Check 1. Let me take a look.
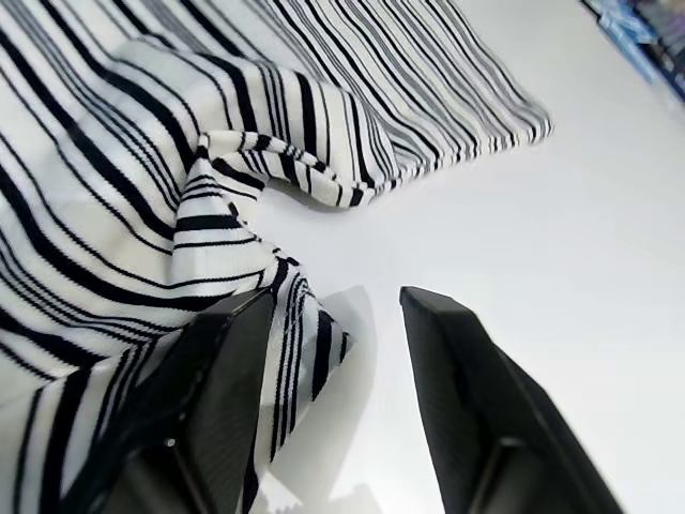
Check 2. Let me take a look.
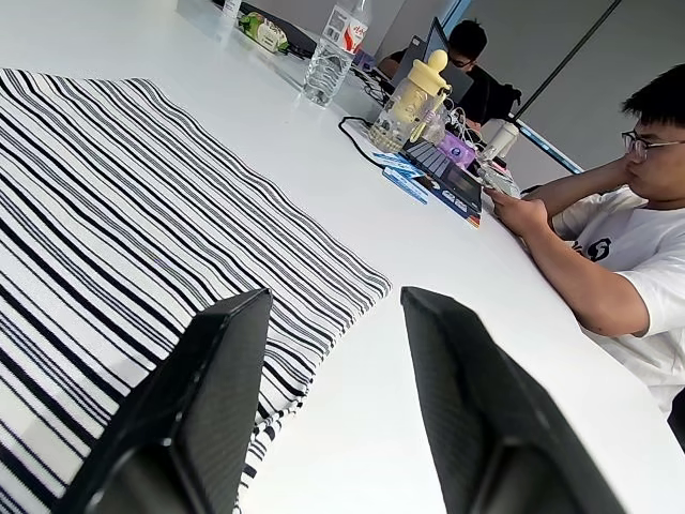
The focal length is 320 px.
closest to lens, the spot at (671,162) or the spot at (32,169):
The spot at (32,169).
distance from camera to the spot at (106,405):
0.137m.
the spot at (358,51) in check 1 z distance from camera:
0.184m.
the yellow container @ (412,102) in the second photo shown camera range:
0.657m.
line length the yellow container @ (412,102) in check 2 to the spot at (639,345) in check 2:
0.666m.
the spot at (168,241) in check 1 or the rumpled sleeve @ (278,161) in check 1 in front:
The spot at (168,241) in check 1.
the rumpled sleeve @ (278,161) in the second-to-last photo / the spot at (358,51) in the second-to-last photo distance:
0.110m.
